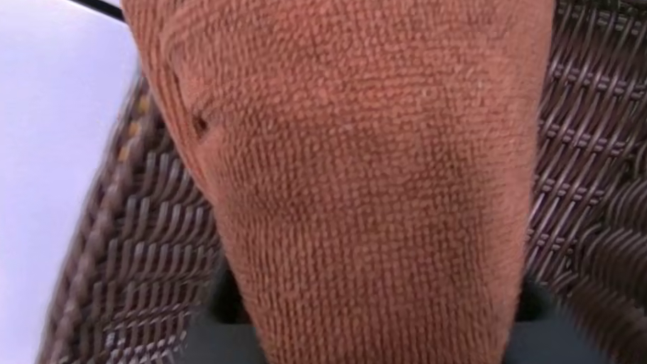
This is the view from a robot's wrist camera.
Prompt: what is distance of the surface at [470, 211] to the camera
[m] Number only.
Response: 0.05

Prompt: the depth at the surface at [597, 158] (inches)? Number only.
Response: 7

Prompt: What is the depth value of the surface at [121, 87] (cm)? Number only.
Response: 18

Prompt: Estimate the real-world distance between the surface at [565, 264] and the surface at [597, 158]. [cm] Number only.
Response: 4

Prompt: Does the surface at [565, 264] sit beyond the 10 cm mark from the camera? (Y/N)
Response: Y

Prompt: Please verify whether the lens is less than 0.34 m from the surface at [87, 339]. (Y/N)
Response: Y

